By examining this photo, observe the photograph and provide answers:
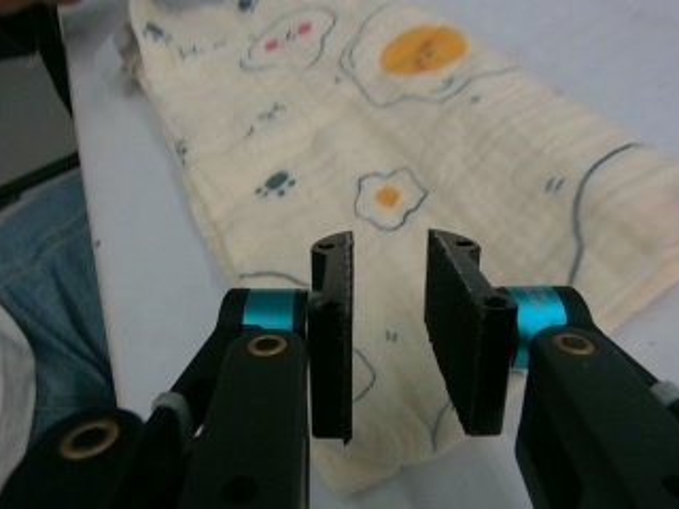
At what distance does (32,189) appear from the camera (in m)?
1.410

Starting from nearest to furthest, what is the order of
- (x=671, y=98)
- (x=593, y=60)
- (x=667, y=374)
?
(x=667, y=374)
(x=671, y=98)
(x=593, y=60)

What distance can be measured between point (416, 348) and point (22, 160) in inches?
70.41

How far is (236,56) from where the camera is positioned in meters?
0.267

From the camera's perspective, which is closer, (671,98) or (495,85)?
(671,98)

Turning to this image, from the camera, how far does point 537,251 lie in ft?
0.480

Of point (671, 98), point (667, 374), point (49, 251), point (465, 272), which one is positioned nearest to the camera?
point (465, 272)

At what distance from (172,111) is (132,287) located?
4.46 inches

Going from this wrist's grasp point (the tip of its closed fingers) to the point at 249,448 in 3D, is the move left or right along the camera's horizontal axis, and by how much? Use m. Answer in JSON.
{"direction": "left", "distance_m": 0.020}

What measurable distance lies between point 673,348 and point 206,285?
14.8 centimetres

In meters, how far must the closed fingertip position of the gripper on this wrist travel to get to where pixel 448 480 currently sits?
0.054

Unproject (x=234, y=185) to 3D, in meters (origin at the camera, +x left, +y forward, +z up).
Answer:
(0.046, 0.202, 0.030)

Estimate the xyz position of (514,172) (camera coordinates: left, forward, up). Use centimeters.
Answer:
(-6.4, 16.7, 3.0)

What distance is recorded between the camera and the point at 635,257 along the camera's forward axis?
137mm

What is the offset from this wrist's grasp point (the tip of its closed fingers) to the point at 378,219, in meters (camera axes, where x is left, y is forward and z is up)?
(-0.005, 0.058, 0.019)

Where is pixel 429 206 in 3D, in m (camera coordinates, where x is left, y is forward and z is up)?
(-0.033, 0.168, 0.017)

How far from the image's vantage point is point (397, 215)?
16.9 centimetres

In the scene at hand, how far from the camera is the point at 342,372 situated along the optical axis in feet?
0.253

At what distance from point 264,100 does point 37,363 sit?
0.729 ft

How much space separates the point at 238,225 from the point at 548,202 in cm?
11.6

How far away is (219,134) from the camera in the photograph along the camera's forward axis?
0.745ft

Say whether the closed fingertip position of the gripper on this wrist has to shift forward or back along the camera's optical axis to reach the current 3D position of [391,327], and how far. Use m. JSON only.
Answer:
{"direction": "forward", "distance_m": 0.032}

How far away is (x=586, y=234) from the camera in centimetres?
14.6

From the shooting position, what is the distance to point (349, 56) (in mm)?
237

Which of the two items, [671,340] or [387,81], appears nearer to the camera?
[671,340]

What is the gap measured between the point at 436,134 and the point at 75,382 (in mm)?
267

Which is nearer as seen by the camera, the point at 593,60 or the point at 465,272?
the point at 465,272
